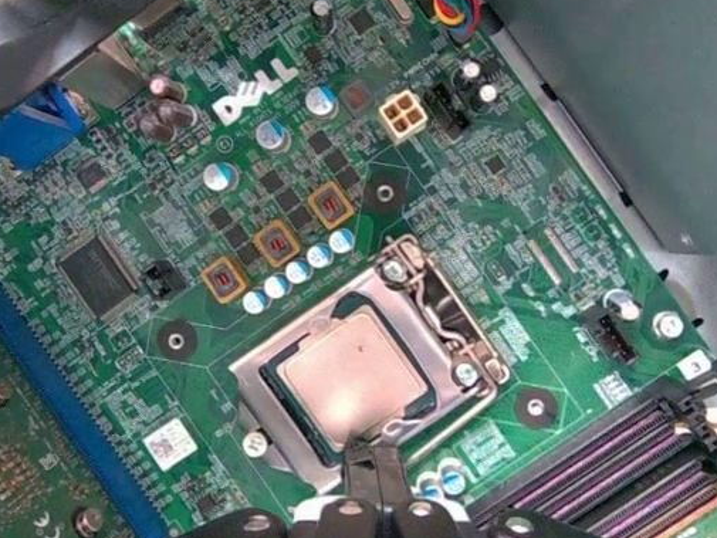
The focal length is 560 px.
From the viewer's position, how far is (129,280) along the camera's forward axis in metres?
0.164

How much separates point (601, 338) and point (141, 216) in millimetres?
137

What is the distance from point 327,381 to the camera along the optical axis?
160 millimetres

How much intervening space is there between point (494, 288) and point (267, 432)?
78mm

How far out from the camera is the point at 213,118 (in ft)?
0.532

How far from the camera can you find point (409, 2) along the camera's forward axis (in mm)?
160

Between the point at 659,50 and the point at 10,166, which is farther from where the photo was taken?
the point at 10,166

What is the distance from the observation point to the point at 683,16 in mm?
102

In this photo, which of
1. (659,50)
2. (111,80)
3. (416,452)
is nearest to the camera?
(659,50)

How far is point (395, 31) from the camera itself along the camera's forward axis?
0.525 feet

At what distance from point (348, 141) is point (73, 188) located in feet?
0.274

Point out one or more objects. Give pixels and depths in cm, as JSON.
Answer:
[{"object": "cpu", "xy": [352, 378], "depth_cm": 15.9}, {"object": "green motherboard", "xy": [242, 112], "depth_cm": 16.2}]

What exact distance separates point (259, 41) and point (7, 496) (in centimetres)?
13.4

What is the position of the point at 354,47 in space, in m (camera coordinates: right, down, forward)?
(-0.001, -0.064, 0.160)

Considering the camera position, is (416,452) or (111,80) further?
(416,452)

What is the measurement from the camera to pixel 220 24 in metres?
0.161

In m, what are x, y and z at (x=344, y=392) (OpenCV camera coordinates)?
(-0.004, 0.035, 0.160)

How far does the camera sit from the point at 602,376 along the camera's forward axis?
6.49 inches
